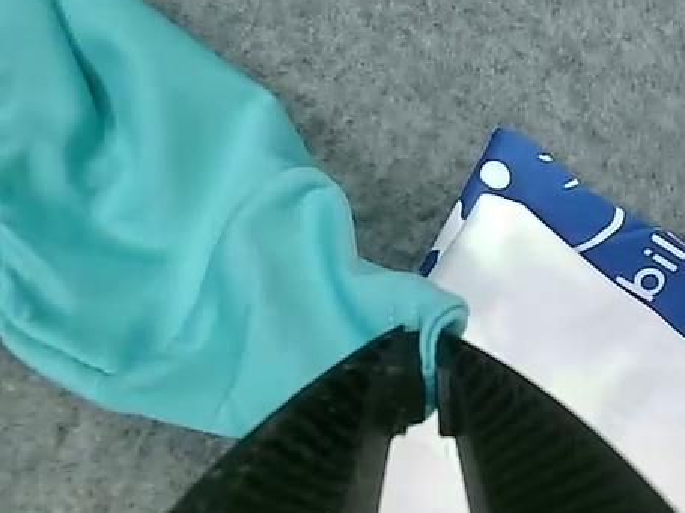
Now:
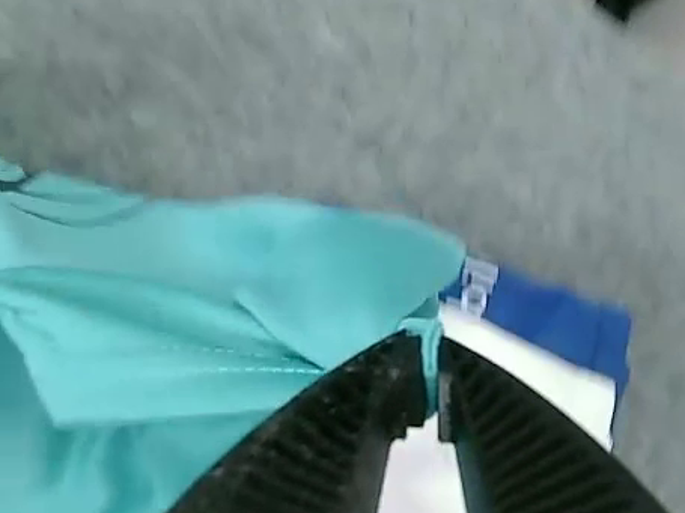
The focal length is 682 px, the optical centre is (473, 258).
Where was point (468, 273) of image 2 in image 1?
[651, 250]
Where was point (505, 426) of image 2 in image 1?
on the gripper
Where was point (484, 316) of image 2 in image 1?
[653, 309]
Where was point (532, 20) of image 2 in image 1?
out of view
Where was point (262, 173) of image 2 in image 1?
[433, 75]
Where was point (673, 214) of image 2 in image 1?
out of view
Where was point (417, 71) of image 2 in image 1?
out of view
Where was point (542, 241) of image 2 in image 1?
out of view
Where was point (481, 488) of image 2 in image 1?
on the gripper
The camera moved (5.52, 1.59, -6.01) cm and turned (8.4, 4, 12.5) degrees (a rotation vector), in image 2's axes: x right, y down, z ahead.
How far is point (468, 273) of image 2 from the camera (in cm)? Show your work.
Match in image 1: (651, 250)
Lens distortion: small
Without the rotation = (651, 250) rotated by (-8.4, -4, -12.5) degrees = (607, 316)
Disparity in x = 607 - 468 = 139 px
Pixels from centre = 607 - 473 = 134 px
Depth = (focal length * move right - pixels from centre * move ahead) / disparity = (682 * 5.52 - 134 * (-6.01)) / 139 = (3764.64 - (-805.34)) / 139 = 4569.98 / 139 = 32.9 cm
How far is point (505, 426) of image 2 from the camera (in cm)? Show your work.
Match in image 1: it moves with the camera, so can't triangulate
Estimated depth: about 10.8 cm
